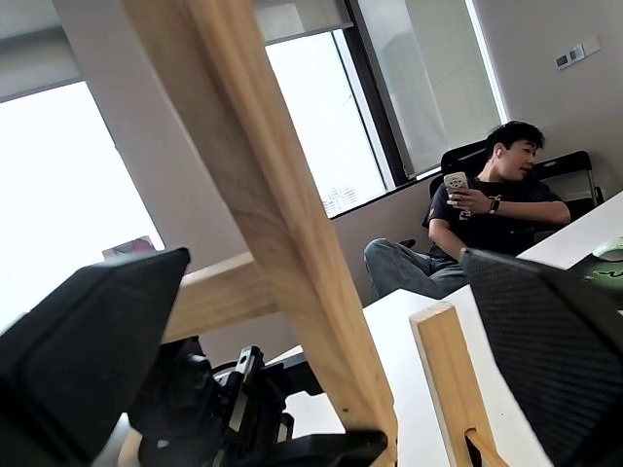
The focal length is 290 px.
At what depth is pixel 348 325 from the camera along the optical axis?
153 millimetres

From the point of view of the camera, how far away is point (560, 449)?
56 mm

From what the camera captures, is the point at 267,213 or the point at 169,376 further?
the point at 169,376

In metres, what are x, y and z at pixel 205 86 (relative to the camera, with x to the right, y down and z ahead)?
(-0.037, -0.053, 0.098)

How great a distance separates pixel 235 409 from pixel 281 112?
0.591 feet

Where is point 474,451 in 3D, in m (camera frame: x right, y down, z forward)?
(0.122, 0.160, 0.229)

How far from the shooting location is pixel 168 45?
0.309 feet

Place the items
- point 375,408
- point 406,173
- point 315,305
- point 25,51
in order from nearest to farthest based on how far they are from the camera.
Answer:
point 315,305, point 375,408, point 25,51, point 406,173

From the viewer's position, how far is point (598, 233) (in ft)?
2.609

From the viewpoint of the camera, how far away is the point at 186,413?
0.182 m

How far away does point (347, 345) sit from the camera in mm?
149

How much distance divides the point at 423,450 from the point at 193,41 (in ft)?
1.585

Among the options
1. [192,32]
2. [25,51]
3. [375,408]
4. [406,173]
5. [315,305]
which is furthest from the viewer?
[406,173]

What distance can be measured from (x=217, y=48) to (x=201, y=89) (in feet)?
0.046

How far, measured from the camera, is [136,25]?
0.306ft

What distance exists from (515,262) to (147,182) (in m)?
1.849

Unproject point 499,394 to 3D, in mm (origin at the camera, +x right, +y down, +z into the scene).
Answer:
(265, 215, 430)

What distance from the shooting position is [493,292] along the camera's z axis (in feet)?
0.245

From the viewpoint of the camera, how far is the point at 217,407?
0.634 feet

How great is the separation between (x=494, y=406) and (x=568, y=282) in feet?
1.517

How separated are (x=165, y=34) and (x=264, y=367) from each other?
0.205 m

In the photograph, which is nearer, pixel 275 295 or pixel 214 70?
pixel 214 70

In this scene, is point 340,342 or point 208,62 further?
point 340,342
